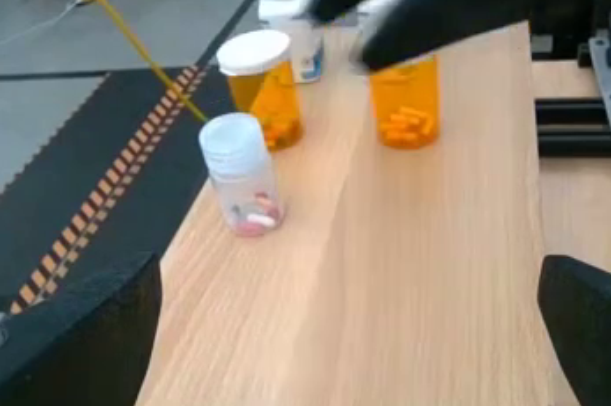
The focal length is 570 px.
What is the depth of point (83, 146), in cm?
232.0
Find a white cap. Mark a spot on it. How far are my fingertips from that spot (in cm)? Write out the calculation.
Where the fingertips would meet: at (350, 286), depth ~ 11.0 cm
White cap: at (254, 50), depth ~ 33.9 cm
Forward = object depth - fingertip depth = 33.9 - 11.0 = 22.9 cm
Right of the fingertips ~ -3.5 cm
Down from the fingertips ~ -10.0 cm
Distance = sqrt(forward**2 + right**2 + down**2) = sqrt(22.9**2 + (-3.5)**2 + (-10.0)**2) = 25.2 cm
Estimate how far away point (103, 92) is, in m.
2.669
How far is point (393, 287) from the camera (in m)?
0.267
